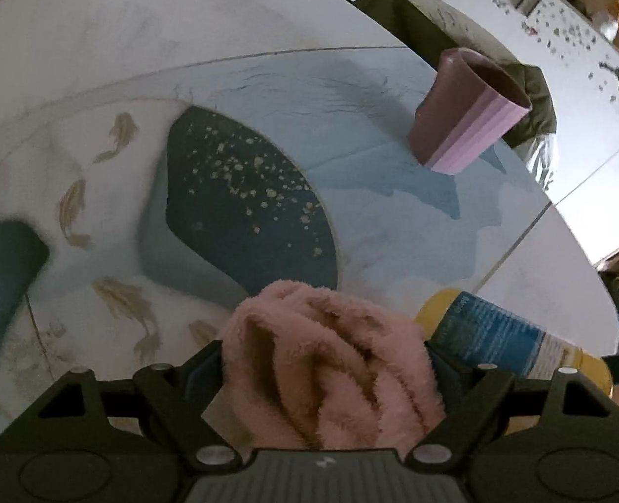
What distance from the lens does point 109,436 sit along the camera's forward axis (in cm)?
5.9

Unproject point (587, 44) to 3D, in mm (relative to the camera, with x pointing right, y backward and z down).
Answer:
(1313, -1182, -1009)

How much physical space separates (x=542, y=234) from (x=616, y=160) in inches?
64.88

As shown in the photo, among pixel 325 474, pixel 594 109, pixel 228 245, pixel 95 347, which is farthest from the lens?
pixel 594 109

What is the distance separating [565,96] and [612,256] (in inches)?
37.37

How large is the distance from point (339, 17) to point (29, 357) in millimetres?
527

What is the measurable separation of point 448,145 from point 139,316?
26.9cm

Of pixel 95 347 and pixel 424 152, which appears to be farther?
pixel 424 152

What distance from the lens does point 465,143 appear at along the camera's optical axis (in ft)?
0.942

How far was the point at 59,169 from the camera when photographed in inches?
7.95

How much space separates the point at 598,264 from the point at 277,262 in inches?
85.83

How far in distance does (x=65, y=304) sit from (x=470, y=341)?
0.204 m

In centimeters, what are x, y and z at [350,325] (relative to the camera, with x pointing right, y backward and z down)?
(1.6, -14.7, 3.0)

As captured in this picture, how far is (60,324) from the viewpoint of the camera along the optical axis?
16.0 cm

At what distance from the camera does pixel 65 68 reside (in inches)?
9.74

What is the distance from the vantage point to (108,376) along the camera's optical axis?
157 millimetres

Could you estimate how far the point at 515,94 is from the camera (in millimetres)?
276

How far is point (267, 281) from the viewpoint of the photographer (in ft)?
0.704

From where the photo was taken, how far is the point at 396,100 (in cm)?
37.2

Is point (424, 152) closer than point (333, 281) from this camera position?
No

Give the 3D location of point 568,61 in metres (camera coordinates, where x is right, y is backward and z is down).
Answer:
(1.250, -1.298, -0.944)

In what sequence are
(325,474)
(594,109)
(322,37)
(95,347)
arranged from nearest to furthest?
(325,474) → (95,347) → (322,37) → (594,109)
